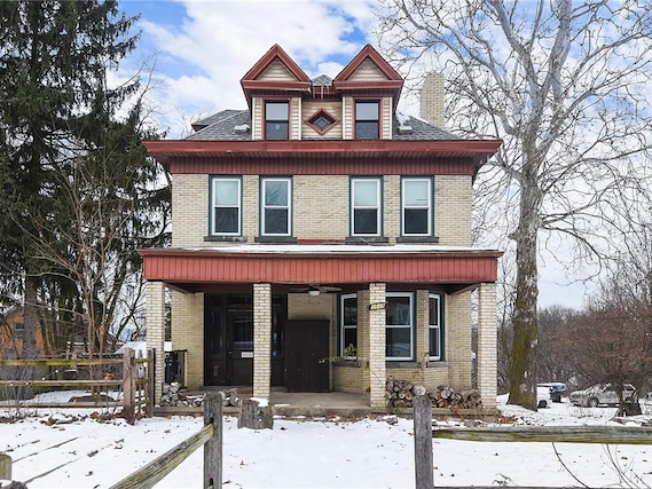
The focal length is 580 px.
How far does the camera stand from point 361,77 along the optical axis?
17.3 m

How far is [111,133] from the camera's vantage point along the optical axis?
67.3 ft

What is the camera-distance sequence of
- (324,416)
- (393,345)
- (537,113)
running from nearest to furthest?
(324,416) → (393,345) → (537,113)

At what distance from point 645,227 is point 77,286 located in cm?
1948

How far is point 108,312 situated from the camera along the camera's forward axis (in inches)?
835

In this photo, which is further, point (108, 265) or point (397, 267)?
point (108, 265)

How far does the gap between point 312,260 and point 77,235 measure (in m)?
10.1

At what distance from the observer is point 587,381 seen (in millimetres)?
36115

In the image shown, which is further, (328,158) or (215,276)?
(328,158)

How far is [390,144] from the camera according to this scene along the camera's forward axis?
1631cm

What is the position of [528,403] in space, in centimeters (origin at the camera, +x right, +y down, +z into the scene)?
(668, 525, 1902)

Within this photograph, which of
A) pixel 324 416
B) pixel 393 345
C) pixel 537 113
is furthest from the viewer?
pixel 537 113

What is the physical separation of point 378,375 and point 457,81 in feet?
39.5

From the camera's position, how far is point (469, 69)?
20959 mm

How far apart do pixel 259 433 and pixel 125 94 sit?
52.8ft

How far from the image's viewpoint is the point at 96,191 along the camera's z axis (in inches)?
794

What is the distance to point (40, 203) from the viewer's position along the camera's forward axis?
19511 mm

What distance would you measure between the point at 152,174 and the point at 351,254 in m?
11.4

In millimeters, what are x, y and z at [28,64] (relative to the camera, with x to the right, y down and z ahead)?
(-10505, -6343, 20224)

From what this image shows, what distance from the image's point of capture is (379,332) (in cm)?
1419

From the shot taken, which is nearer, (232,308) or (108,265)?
(232,308)

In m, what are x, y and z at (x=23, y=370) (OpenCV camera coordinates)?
(-8.47, 3.53, 16.07)

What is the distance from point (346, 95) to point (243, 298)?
22.7ft
